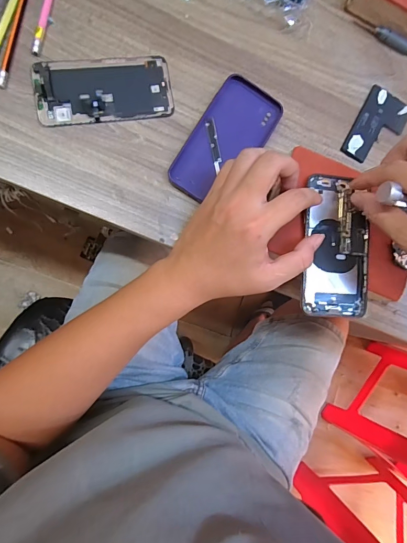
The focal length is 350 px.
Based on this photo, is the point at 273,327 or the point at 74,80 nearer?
the point at 74,80

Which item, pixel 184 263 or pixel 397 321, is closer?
pixel 184 263

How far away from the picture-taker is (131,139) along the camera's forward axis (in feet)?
1.194

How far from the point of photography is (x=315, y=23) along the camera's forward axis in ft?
1.324

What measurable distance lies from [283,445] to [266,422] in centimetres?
4.2

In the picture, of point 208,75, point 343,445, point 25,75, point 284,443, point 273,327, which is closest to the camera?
point 25,75

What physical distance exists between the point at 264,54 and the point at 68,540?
471 mm

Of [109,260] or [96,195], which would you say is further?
[109,260]

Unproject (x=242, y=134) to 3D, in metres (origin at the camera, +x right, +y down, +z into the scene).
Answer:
(0.044, -0.152, 0.381)

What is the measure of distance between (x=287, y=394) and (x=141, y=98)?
460mm

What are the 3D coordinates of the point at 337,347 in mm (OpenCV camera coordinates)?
(234, 132, 609)

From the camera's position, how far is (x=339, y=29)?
41.2cm

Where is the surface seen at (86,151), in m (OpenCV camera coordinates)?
(-0.121, -0.125, 0.355)

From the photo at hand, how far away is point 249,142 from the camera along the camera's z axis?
0.382 m

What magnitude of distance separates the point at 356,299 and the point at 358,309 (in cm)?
1.1

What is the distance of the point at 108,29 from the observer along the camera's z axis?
1.199ft

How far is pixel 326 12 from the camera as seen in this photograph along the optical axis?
408mm

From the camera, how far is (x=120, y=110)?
1.185 ft

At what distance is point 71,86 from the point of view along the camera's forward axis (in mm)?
351

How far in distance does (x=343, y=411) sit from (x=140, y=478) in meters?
0.954

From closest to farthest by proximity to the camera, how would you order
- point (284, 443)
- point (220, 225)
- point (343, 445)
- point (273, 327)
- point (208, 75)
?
1. point (220, 225)
2. point (208, 75)
3. point (284, 443)
4. point (273, 327)
5. point (343, 445)

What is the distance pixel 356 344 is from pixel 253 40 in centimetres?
105.7

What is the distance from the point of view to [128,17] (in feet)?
1.212
